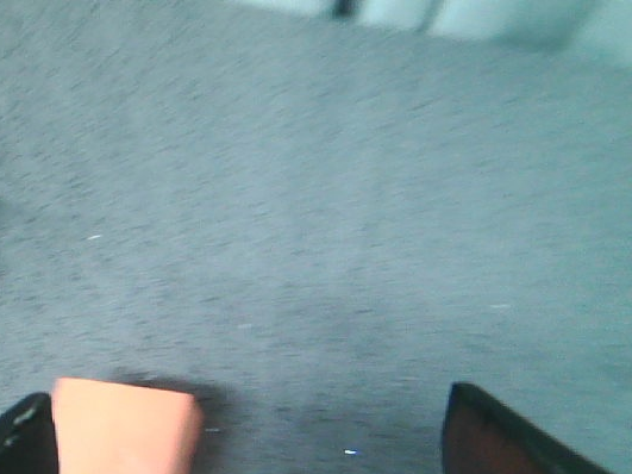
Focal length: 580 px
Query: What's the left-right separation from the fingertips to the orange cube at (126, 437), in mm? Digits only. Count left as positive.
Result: 55
